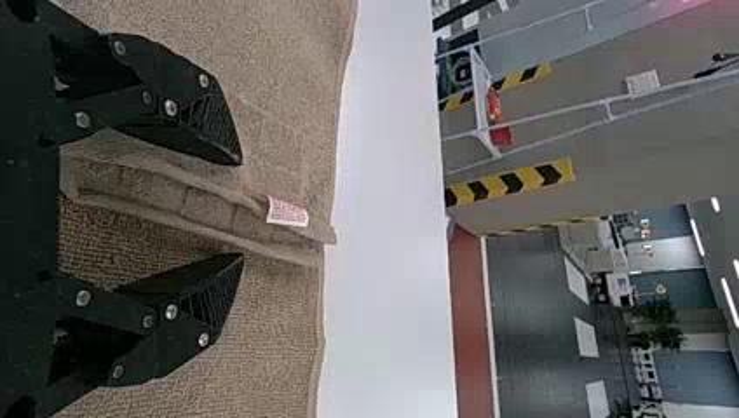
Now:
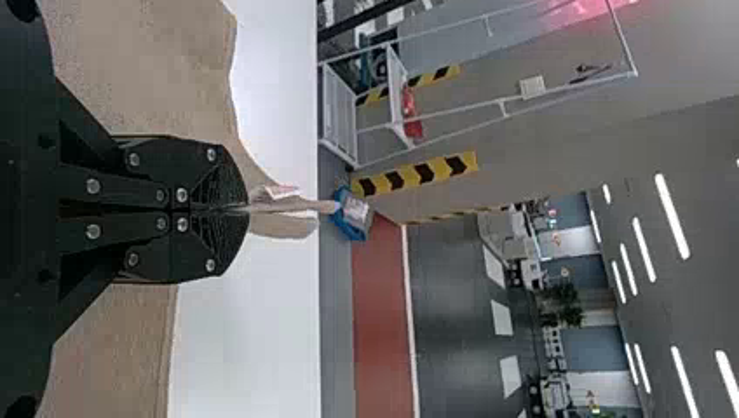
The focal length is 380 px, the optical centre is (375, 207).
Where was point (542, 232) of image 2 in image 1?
[631, 243]
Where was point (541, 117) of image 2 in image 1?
[654, 118]
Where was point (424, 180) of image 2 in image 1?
[511, 190]
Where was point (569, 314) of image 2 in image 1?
[664, 335]
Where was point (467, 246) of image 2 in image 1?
[548, 258]
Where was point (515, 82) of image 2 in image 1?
[620, 80]
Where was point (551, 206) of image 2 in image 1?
[644, 215]
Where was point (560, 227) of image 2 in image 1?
[653, 237]
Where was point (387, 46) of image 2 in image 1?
[470, 48]
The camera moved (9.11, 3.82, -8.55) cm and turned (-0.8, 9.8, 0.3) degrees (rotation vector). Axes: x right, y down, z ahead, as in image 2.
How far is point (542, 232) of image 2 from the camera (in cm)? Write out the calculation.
Same point in image 1: (631, 243)
Lens distortion: small
With the camera's turn undone = (631, 243) rotated by (0.8, -9.8, -0.3) degrees = (545, 234)
Parallax in x = 545 - 542 = 3 px, too small to triangulate
Estimated depth ≈ 1229.8 cm
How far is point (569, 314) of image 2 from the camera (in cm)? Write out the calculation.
Same point in image 1: (664, 335)
Lens distortion: small
With the camera's turn undone = (664, 335) rotated by (0.8, -9.8, -0.3) degrees = (572, 315)
Parallax in x = 572 - 569 = 3 px, too small to triangulate
Estimated depth ≈ 1190.5 cm
